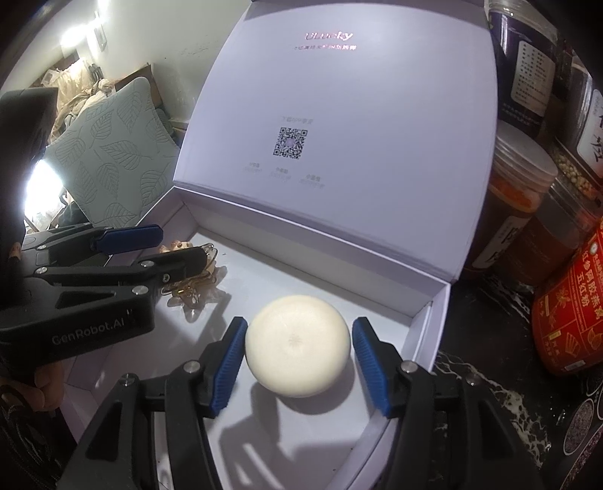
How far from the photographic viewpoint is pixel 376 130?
103mm

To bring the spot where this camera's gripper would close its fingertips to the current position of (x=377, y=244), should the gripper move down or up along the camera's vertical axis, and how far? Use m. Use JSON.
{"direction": "up", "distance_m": 0.045}

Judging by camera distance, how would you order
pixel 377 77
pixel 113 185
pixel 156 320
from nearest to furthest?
pixel 377 77
pixel 156 320
pixel 113 185

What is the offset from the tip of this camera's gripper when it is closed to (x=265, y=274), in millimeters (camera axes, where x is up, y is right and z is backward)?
(26, -28, -53)

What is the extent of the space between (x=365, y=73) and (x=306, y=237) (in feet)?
0.355

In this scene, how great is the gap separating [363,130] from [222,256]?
0.498 feet

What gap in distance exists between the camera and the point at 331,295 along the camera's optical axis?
16.6 centimetres

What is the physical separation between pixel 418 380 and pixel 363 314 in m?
0.091

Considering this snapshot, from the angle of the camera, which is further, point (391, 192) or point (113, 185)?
point (113, 185)

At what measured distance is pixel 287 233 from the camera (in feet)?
0.480

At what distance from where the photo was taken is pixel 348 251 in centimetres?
12.7

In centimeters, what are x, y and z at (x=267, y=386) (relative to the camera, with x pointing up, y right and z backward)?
(-5.6, -1.4, -9.2)

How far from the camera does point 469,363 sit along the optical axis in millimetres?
125

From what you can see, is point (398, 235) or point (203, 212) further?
point (203, 212)

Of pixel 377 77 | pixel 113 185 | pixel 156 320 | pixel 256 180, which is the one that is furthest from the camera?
pixel 113 185

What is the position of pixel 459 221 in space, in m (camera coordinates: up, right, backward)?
(0.019, 0.079, -0.093)

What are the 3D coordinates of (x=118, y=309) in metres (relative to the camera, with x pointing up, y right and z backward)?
(-0.018, -0.069, -0.067)

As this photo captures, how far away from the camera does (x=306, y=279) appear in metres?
0.175

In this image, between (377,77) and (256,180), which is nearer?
(377,77)

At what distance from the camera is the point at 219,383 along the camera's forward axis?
69mm

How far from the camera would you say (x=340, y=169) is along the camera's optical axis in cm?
11.6

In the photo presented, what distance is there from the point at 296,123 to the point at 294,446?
20.1cm

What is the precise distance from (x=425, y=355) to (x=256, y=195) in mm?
132

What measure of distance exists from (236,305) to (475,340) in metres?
0.190

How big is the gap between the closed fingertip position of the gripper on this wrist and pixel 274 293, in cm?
4.9

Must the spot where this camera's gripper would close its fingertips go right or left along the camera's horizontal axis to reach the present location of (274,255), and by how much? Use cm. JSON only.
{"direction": "left", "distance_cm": 2.1}

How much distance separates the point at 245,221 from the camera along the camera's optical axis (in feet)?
0.535
